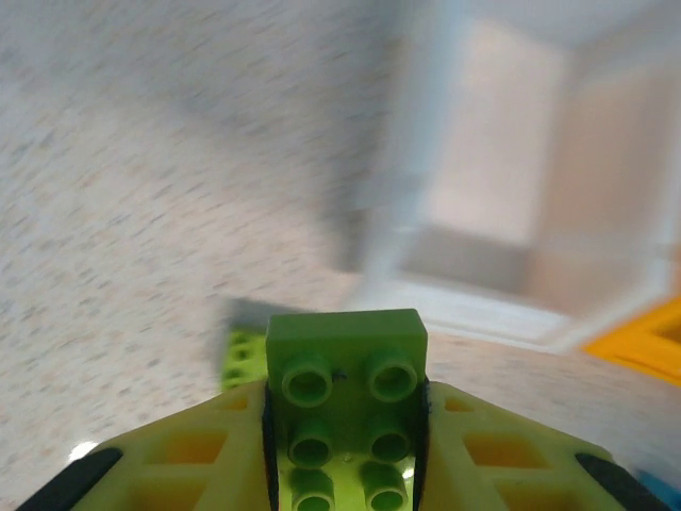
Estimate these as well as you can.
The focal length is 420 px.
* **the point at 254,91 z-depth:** 204 mm
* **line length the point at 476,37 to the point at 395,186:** 93 mm
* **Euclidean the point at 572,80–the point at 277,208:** 179 mm
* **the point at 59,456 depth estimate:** 194 mm
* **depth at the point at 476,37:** 222 mm
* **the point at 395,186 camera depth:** 219 mm
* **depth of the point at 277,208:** 209 mm
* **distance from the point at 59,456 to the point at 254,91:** 199 mm
